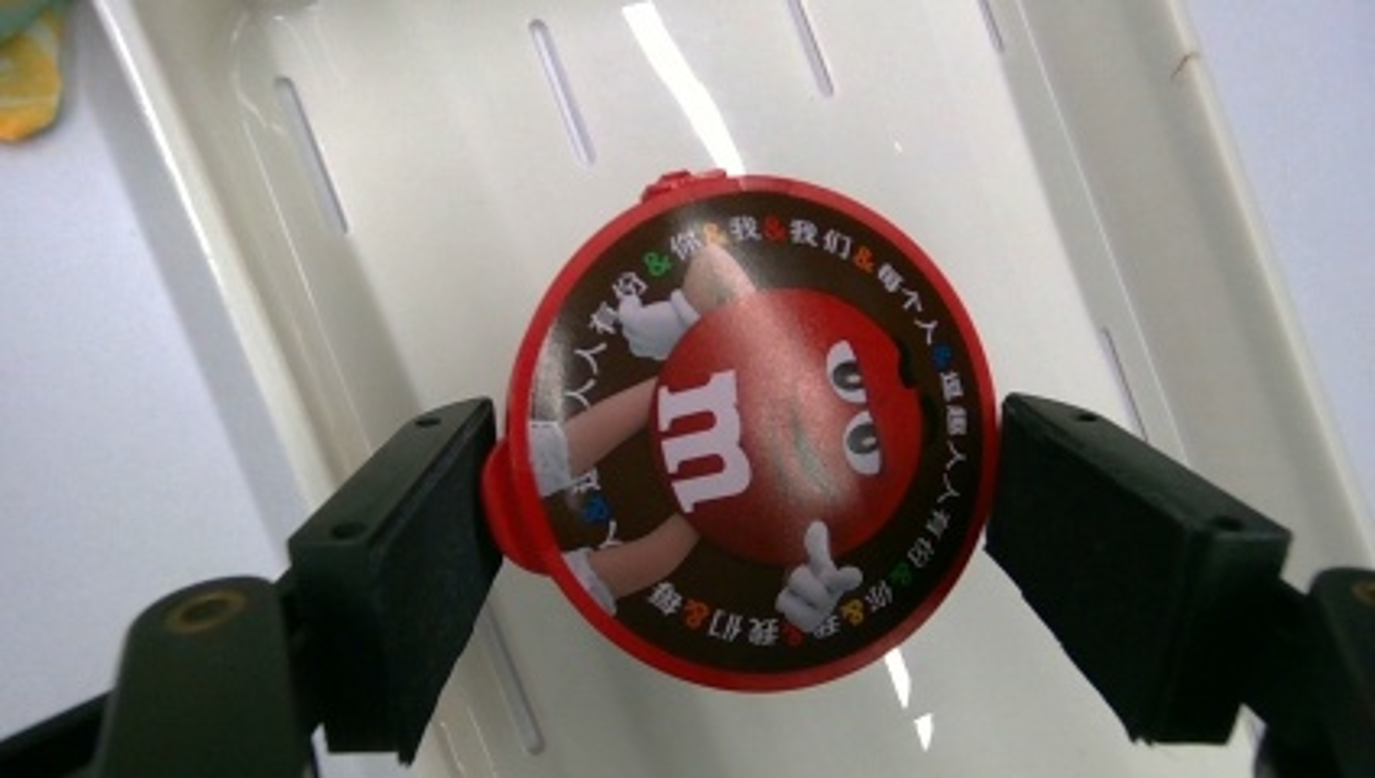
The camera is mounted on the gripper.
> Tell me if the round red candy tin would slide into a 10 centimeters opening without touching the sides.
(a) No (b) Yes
b
